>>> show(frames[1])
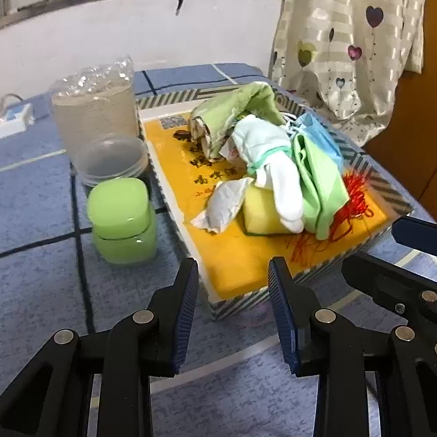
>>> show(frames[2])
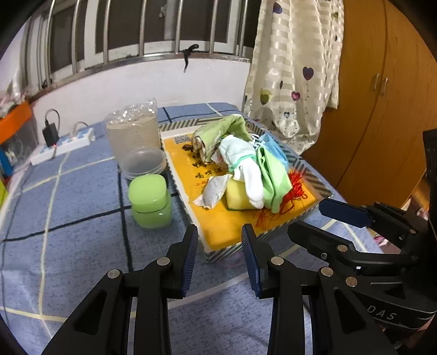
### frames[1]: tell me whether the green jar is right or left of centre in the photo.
left

